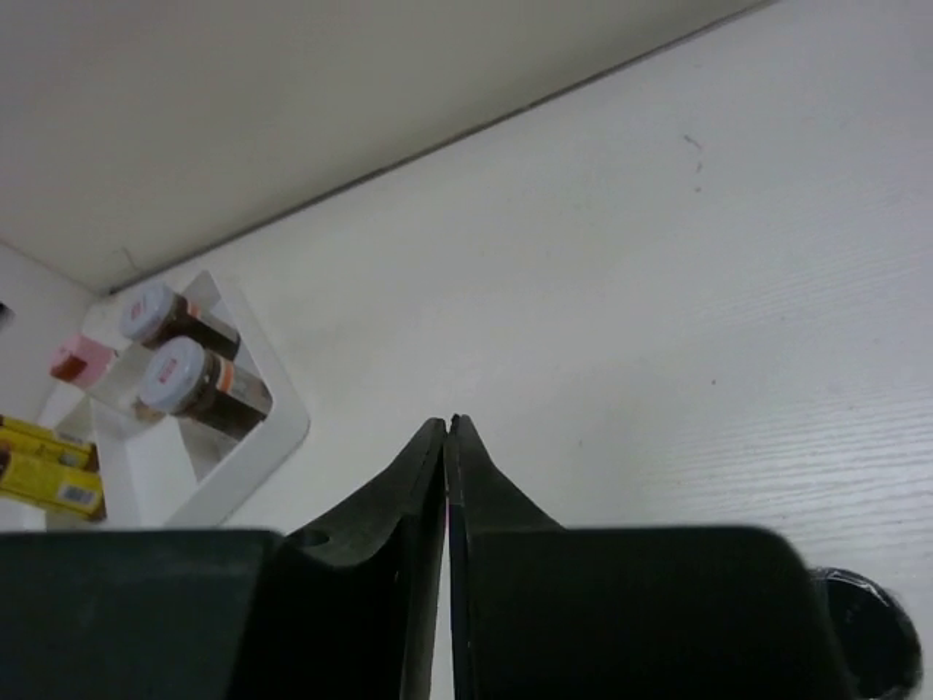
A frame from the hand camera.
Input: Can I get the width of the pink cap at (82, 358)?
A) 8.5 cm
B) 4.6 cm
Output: B
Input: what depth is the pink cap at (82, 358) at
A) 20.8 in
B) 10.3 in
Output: A
